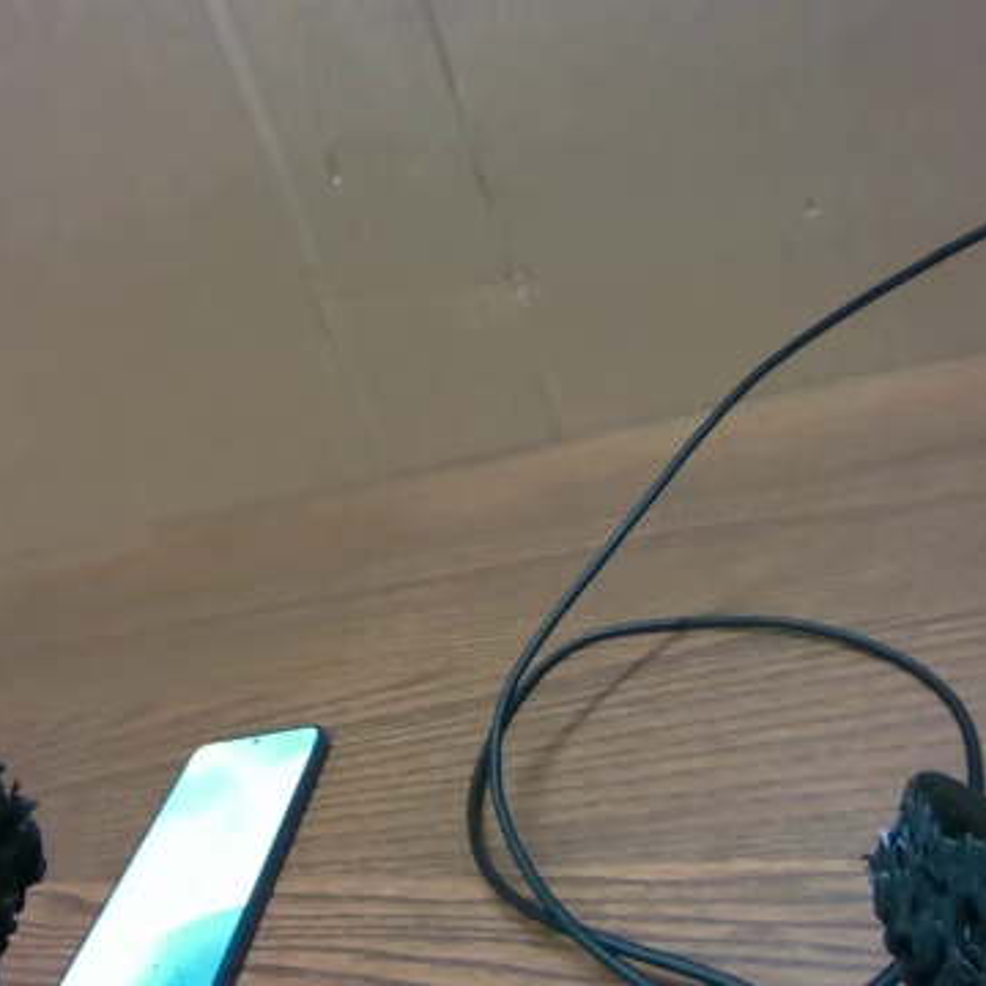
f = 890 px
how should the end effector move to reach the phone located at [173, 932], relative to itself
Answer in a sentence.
Move 114 mm left, 225 mm down and 166 mm forward.

